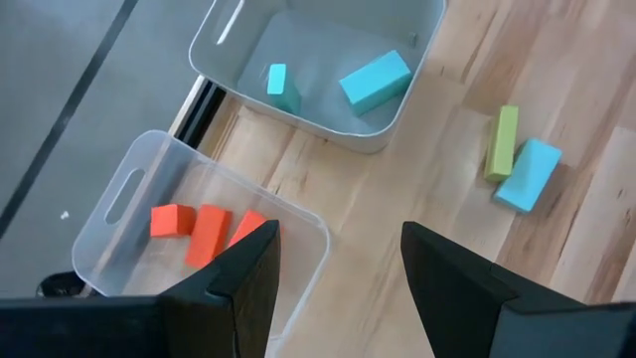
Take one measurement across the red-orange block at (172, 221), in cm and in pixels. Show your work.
Physical size ~ 3.1 cm
Edge pixels: (172, 204), (172, 236)
Apparent size = 236 - 204 = 32 px
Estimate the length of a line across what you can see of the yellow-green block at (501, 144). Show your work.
Physical size ~ 6.5 cm
Edge pixels: (497, 181), (507, 106)
Apparent size = sqrt((507 - 497)**2 + (181 - 106)**2) = 76 px
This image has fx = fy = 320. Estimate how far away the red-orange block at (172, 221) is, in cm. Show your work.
Distance = focal length * physical size / apparent size = 320 * 3.1 / 32 = 31.0 cm
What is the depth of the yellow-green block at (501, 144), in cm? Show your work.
Distance = focal length * physical size / apparent size = 320 * 6.5 / 76 = 27.4 cm
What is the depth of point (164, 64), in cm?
146.3
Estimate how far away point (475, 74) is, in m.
0.32
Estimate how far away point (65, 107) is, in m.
1.53
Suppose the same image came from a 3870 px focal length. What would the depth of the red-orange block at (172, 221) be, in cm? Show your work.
Distance = focal length * physical size / apparent size = 3870 * 3.1 / 32 = 374.9 cm
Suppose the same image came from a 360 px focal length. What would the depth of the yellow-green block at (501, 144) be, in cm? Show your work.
Distance = focal length * physical size / apparent size = 360 * 6.5 / 76 = 30.8 cm
